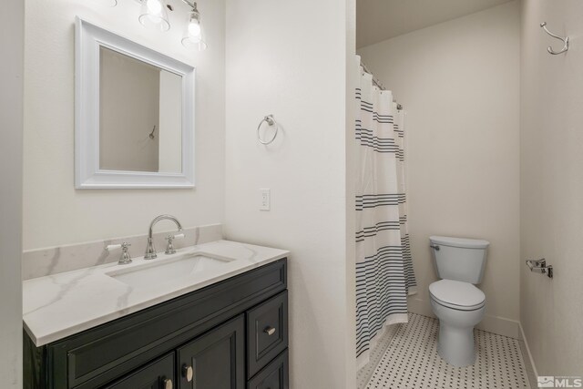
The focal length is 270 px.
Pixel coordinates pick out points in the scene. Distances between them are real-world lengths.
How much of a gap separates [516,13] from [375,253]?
87.9 inches

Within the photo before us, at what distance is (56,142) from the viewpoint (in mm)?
1040

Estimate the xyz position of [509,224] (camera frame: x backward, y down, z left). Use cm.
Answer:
(-218, 24, -178)

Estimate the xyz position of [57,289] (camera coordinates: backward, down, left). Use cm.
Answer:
(-89, 31, 77)

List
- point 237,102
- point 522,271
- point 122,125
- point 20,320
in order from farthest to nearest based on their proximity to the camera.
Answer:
point 522,271 > point 237,102 > point 122,125 > point 20,320

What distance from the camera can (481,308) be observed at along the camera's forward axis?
1.80 metres

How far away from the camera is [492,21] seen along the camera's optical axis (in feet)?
7.27

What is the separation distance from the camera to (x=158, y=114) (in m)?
1.39

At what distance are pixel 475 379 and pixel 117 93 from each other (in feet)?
8.60

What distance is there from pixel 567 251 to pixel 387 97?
4.67 ft

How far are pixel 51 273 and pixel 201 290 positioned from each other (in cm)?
60

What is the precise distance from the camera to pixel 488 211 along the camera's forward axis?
2.25 m

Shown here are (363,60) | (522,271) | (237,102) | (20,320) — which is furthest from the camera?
(363,60)

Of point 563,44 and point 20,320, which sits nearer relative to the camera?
point 20,320

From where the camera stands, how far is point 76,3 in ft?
3.52

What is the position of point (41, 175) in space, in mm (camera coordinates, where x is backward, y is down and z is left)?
(-999, -71, 933)

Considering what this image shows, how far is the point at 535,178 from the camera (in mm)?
1638

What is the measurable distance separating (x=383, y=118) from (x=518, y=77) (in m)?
1.18

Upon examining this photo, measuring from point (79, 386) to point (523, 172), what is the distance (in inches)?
106

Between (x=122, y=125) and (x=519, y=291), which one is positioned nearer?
(x=122, y=125)

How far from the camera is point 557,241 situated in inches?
47.7

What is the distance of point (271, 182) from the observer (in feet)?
4.87

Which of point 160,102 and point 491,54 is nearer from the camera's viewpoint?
point 160,102
